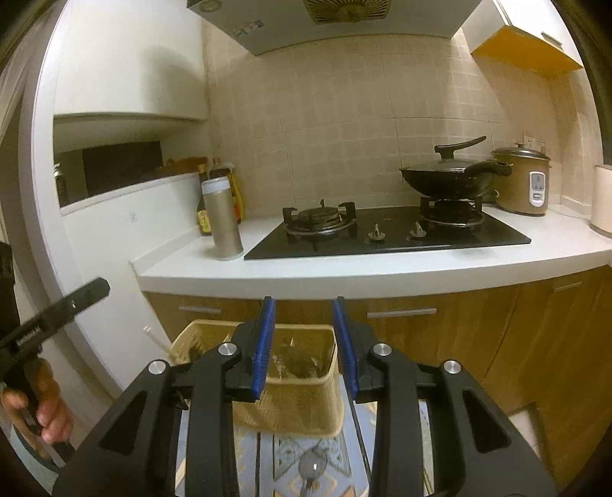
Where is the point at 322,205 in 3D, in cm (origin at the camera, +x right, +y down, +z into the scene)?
(5.9, -15.1, 80.3)

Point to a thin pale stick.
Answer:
[157,340]

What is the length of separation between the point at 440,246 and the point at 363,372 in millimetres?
456

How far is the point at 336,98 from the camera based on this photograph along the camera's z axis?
2.603 ft

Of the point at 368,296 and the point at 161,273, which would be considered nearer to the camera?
the point at 368,296

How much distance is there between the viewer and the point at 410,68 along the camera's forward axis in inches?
26.31

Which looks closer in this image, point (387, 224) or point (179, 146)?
point (387, 224)

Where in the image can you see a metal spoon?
[312,468]

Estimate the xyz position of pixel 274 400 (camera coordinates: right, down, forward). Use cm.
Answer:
(-3.0, 14.9, 19.5)

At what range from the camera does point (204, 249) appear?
67.9 centimetres

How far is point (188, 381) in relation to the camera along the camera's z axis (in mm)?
65

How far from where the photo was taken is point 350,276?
0.409 m

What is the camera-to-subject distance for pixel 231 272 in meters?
0.494

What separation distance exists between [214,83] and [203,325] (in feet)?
3.580

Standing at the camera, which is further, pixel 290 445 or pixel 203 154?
pixel 203 154

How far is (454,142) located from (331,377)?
97.8 cm

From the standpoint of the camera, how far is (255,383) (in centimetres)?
6.9

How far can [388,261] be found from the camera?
432 mm

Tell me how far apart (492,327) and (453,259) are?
22.7 cm
